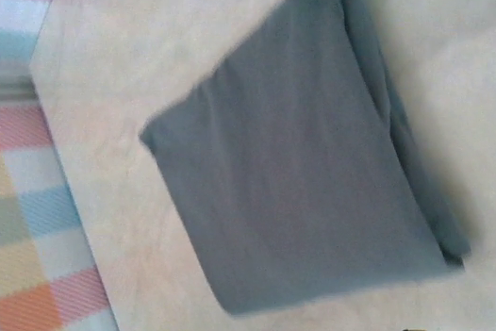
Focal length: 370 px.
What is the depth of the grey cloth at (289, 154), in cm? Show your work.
Actual size: about 18.9 cm
Endpoints: (242, 44), (348, 291)
Size in pixels = sqrt((348 - 242)^2 + (291 - 44)^2) = 269 px
Depth = focal length * actual size / size in pixels = 370 * 18.9 / 269 = 26.0 cm
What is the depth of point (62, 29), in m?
0.542
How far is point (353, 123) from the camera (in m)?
0.213
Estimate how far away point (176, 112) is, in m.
0.322
